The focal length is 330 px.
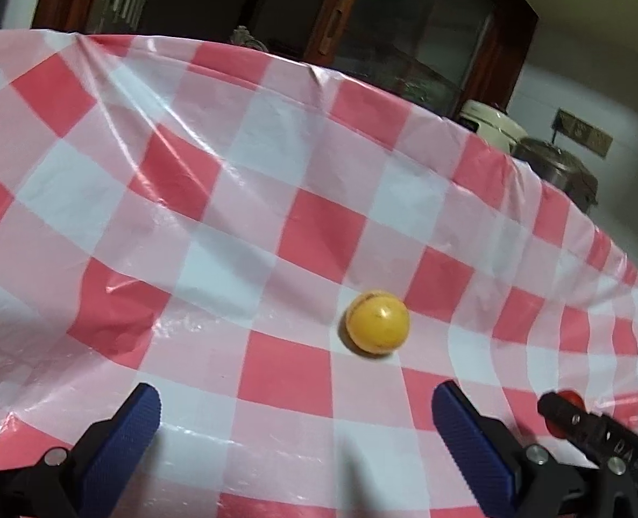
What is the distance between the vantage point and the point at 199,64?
208 millimetres

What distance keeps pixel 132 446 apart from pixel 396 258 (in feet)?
0.75

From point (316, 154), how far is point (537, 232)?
229 millimetres

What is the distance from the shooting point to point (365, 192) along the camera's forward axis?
0.826 ft

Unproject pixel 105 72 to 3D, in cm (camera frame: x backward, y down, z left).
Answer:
(-18.4, -14.9, 15.8)

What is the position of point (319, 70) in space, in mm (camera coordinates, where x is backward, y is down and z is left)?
(-223, -145, -2)

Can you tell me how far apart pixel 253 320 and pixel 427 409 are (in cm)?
13.8

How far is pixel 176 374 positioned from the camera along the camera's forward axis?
163mm

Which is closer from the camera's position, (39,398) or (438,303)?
(39,398)

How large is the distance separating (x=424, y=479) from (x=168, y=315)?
0.607ft

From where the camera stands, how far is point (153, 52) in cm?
19.8

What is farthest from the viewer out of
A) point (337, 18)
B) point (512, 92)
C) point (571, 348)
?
point (512, 92)

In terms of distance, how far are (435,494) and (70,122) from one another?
1.060 ft

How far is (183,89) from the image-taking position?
0.687ft

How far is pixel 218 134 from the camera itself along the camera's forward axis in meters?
0.22

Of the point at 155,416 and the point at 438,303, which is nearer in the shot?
the point at 155,416

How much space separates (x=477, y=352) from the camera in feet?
0.93

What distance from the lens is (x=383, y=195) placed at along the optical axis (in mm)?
255

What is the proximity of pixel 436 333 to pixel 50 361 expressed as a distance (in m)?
0.29

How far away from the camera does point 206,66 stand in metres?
0.21

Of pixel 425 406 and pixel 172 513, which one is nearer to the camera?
pixel 172 513

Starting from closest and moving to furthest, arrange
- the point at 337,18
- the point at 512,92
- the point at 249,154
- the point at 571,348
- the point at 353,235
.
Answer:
the point at 249,154
the point at 353,235
the point at 571,348
the point at 337,18
the point at 512,92

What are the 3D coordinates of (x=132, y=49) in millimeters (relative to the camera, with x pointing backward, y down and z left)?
(-192, -173, 142)
